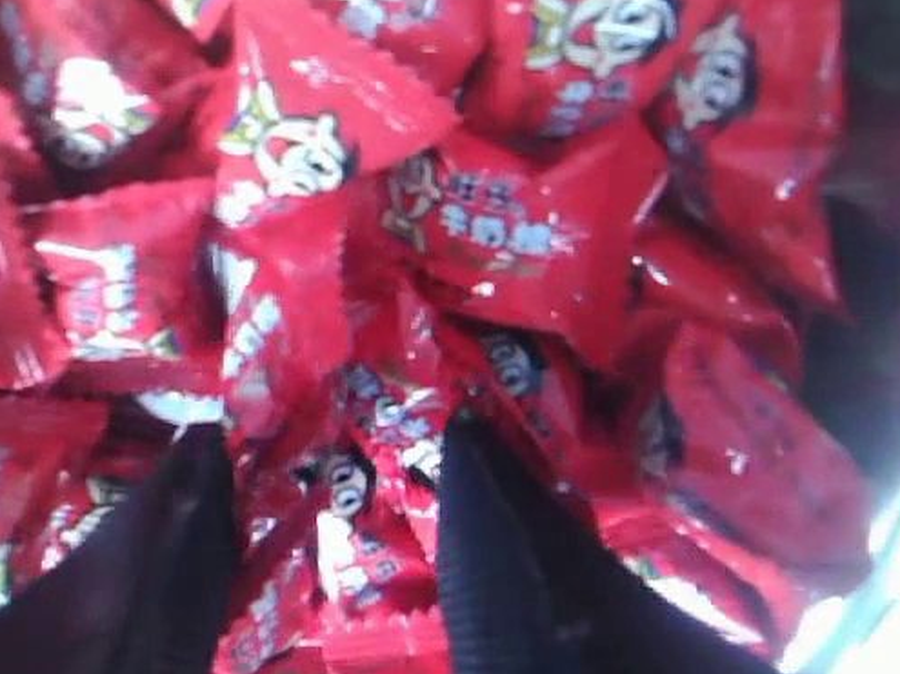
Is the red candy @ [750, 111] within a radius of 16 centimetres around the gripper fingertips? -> Yep
